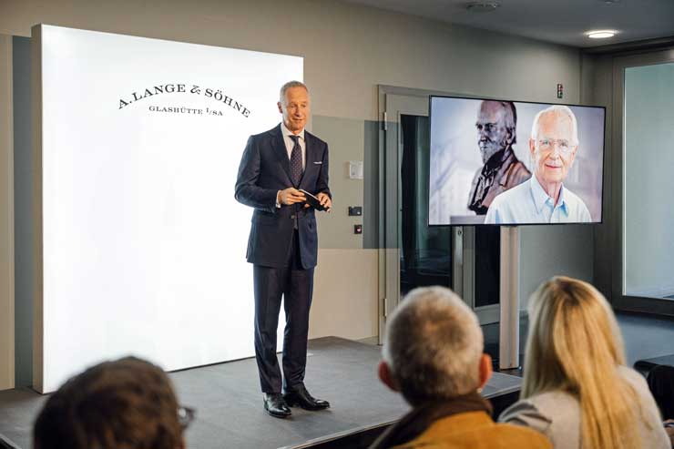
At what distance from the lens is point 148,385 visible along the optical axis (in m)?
0.86

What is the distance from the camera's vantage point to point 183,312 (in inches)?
181

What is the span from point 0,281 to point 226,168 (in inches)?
57.7

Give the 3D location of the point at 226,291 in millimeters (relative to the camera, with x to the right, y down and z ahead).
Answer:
(-695, 423, 4812)

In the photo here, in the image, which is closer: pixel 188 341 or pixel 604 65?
pixel 188 341

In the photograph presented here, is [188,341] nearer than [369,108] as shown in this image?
Yes

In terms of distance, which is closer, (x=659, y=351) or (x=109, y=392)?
(x=109, y=392)

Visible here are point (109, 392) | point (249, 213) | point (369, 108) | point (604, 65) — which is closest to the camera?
point (109, 392)

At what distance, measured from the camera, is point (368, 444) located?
3.58m

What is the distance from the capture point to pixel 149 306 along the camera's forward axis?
444cm

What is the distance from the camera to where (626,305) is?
799cm

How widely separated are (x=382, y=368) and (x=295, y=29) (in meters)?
4.56

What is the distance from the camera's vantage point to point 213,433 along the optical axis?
3488 millimetres

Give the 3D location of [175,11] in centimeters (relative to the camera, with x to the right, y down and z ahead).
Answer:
(-104, -137, 492)

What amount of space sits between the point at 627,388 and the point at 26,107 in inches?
144

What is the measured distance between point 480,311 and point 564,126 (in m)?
2.15

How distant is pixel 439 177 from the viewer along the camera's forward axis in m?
5.14

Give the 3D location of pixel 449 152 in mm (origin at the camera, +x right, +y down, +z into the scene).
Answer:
(759, -485, 5168)

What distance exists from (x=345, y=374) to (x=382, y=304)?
1.69 meters

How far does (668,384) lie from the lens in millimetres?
2572

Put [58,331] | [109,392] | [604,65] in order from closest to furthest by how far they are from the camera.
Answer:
[109,392] → [58,331] → [604,65]

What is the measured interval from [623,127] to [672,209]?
978mm

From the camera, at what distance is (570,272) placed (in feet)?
26.4
